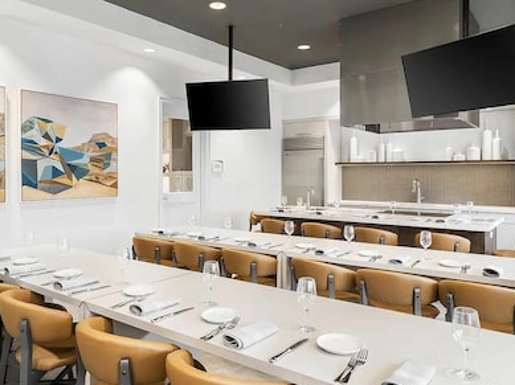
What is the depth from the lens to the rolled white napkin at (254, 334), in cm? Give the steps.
Edge pixels: (225, 344), (274, 325)
Actual size across the view ≈ 19.8 cm
Apparent size = √((274 − 225)² + (344 − 325)²) = 53 px
Focal length ≈ 470 px
Distance from the camera = focal length × actual size / apparent size = 470 × 19.8 / 53 = 175.6 cm
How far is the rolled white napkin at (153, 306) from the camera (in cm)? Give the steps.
Edge pixels: (129, 311), (178, 300)
Actual size across the view ≈ 22.5 cm
Apparent size = √((178 − 129)² + (311 − 300)²) = 50 px
Distance from the camera = focal length × actual size / apparent size = 470 × 22.5 / 50 = 211.5 cm
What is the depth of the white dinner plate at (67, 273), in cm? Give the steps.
Edge pixels: (52, 275), (82, 271)
Actual size across the view ≈ 17.5 cm
Apparent size = √((82 − 52)² + (275 − 271)²) = 30 px
Distance from the camera = focal length × actual size / apparent size = 470 × 17.5 / 30 = 274.2 cm
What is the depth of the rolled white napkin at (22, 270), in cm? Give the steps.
Edge pixels: (3, 271), (47, 269)
Actual size across the view ≈ 26.9 cm
Apparent size = √((47 − 3)² + (271 − 269)²) = 44 px
Distance from the camera = focal length × actual size / apparent size = 470 × 26.9 / 44 = 287.3 cm
